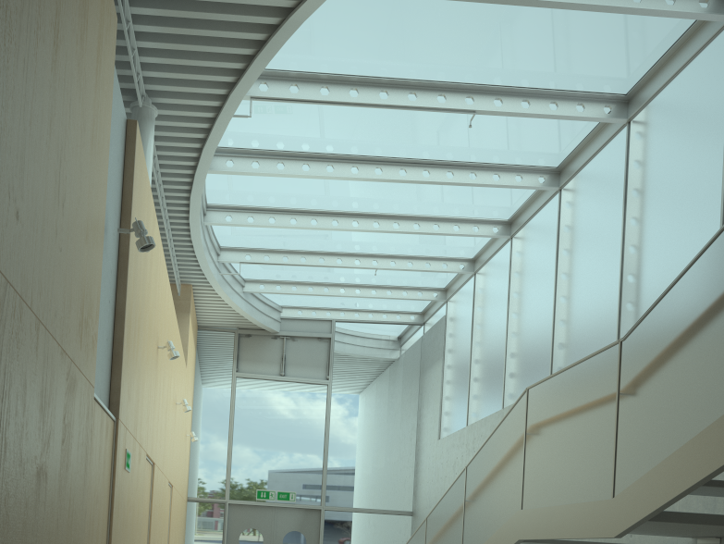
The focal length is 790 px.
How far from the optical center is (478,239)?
1327 centimetres

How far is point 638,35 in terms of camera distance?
27.4ft

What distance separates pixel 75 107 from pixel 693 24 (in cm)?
623

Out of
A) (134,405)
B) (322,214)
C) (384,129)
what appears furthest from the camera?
(322,214)

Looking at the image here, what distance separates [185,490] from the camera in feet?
47.0

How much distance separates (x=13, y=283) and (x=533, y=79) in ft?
23.4

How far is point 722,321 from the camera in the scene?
413cm

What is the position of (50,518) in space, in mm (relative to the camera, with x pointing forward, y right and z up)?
(3222, -1350, -1013)

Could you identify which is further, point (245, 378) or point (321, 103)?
point (245, 378)

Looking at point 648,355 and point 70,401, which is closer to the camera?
point 70,401

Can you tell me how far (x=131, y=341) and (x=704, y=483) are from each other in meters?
4.00

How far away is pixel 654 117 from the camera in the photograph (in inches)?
347

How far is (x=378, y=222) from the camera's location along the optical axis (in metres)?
12.3

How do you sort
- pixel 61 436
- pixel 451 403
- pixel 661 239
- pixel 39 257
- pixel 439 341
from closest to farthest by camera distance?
pixel 39 257
pixel 61 436
pixel 661 239
pixel 451 403
pixel 439 341

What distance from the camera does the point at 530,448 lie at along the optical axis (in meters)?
6.27

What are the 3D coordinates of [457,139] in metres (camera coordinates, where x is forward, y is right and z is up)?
(10.14, 1.09, 1.44)

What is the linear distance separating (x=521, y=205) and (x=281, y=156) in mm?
3642

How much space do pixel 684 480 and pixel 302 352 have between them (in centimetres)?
1301

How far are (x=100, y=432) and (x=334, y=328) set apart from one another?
483 inches

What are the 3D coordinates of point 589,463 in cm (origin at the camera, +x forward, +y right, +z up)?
(522, 153, -123)

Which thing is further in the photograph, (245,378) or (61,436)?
(245,378)

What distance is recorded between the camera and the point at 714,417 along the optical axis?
3997mm

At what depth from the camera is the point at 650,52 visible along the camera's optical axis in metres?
8.62
